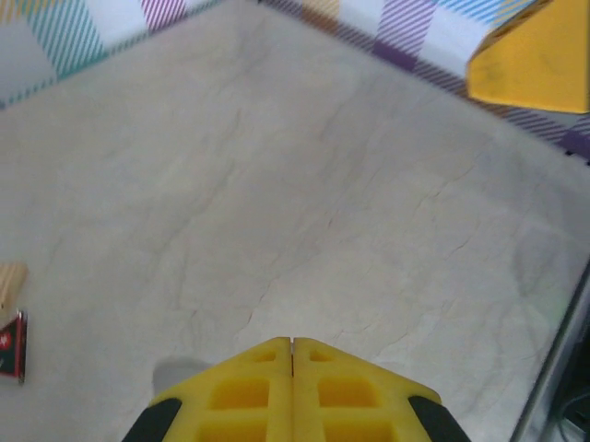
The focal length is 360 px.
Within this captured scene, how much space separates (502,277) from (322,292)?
0.20 meters

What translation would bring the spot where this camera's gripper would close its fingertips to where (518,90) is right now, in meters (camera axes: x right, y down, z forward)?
(0.103, -0.095, 0.070)

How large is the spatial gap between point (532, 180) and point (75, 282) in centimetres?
55.2

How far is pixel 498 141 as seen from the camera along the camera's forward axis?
50.1cm

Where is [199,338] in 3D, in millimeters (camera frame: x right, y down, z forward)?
(-84, 109, 338)

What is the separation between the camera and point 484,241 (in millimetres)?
408

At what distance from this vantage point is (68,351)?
0.33 meters

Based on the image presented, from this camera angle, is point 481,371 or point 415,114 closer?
point 481,371

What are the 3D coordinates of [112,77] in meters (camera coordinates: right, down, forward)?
(-0.272, -0.221, 0.549)

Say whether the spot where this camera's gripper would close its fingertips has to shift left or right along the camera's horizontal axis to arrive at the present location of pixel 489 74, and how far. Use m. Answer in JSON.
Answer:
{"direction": "right", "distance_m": 0.089}

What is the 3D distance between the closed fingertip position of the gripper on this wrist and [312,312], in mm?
269

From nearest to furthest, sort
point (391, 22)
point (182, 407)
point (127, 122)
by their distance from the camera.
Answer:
point (182, 407)
point (127, 122)
point (391, 22)

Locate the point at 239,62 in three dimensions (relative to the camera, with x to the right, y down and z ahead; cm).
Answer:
(-8.2, -25.9, 58.2)

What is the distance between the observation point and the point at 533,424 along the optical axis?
1.008 feet

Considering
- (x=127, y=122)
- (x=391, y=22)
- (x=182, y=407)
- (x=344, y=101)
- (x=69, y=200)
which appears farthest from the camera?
(x=391, y=22)

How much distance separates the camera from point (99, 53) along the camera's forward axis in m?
0.59

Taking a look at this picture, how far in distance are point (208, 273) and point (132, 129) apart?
24.9 centimetres

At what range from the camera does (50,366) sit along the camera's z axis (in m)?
0.32

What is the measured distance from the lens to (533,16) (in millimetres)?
154

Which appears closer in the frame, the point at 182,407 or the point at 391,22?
the point at 182,407

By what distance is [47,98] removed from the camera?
1.704 ft

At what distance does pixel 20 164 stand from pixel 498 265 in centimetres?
58.0

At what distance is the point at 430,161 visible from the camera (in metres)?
0.47

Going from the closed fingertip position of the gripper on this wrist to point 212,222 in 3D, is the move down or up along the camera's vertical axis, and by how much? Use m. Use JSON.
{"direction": "up", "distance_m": 0.035}

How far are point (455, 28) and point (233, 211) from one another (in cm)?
45.8

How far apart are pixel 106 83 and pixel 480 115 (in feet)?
1.84

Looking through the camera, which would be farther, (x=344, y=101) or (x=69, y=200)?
(x=344, y=101)
